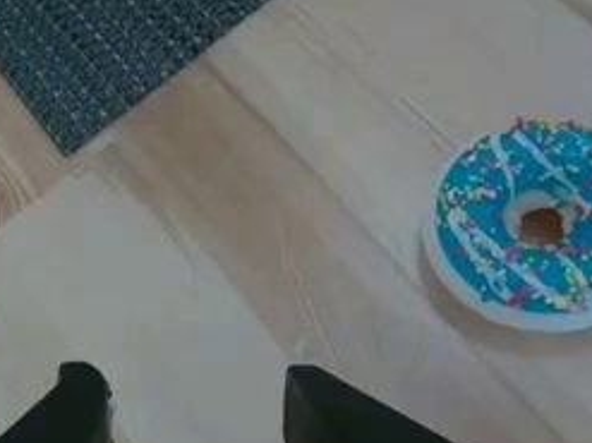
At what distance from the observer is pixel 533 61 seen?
0.215 metres

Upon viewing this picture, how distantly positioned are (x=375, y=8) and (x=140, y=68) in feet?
0.221

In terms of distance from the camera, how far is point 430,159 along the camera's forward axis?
20.7 cm

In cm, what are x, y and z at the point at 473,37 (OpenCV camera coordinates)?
(4.4, -4.8, 22.0)

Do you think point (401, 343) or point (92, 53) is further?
point (92, 53)

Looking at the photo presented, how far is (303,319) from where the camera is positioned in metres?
0.193

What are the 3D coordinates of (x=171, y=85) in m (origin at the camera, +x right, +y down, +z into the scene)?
(-0.036, -0.039, 0.224)

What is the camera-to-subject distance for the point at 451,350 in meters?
0.188

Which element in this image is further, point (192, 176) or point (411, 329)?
point (192, 176)

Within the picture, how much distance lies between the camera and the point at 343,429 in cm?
8.6

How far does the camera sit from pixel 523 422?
0.592 feet

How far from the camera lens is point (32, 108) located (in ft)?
0.738

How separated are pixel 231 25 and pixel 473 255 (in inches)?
3.91

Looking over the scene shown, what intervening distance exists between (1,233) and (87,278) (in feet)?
0.102

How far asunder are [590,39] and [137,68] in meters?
0.118

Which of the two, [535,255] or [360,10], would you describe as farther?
[360,10]

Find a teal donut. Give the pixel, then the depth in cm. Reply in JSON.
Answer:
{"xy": [552, 219], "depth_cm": 19.0}

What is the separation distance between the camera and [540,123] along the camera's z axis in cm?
19.0
